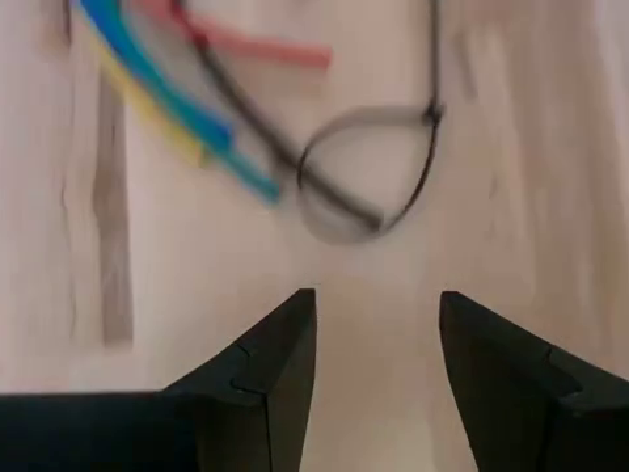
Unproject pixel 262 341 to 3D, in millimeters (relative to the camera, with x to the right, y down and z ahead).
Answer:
(-9, 19, 76)

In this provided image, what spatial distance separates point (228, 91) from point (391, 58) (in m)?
0.059

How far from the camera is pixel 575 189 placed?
0.142m

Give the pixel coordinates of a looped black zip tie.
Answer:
(362, 163)

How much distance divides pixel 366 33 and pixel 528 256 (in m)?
0.097

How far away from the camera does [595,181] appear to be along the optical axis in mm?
143

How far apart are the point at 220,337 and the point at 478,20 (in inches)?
5.71

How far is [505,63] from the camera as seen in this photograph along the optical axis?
0.150m

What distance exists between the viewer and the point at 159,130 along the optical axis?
0.146 m

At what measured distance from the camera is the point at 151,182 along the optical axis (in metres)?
0.143

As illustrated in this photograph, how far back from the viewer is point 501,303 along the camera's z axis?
13.6 cm

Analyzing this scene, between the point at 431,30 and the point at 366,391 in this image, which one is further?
the point at 431,30

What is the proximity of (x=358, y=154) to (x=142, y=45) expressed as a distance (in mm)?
84

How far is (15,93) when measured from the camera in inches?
5.83

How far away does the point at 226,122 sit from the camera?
146 mm

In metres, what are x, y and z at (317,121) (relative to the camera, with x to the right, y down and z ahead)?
(0.001, -0.039, 0.147)
